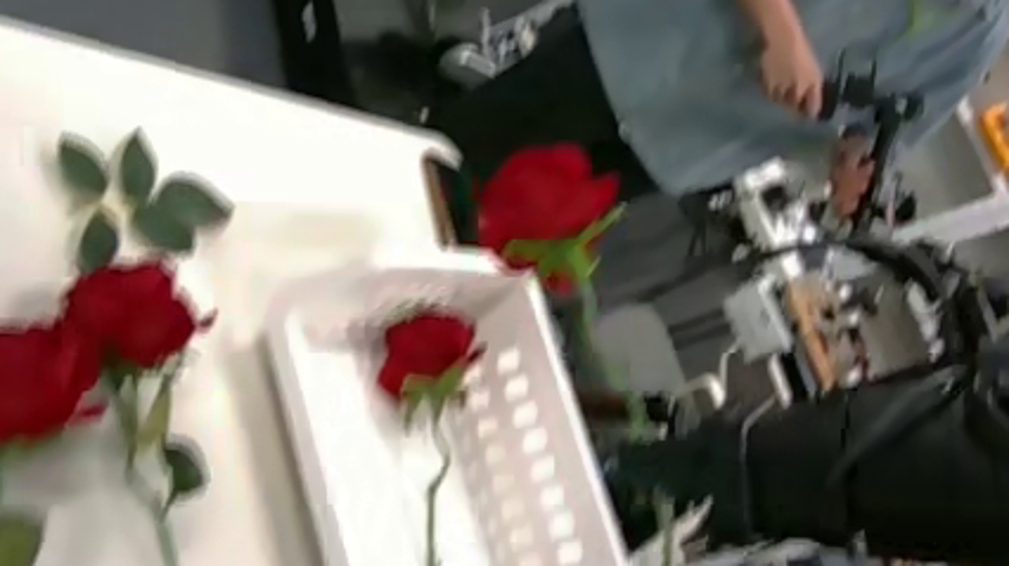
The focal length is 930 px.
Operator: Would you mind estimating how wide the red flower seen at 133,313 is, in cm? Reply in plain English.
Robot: For the red flower seen at 133,313, the width is 6.1 cm.
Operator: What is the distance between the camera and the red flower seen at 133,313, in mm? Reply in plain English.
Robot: Measured from the camera, the red flower seen at 133,313 is 515 mm away.
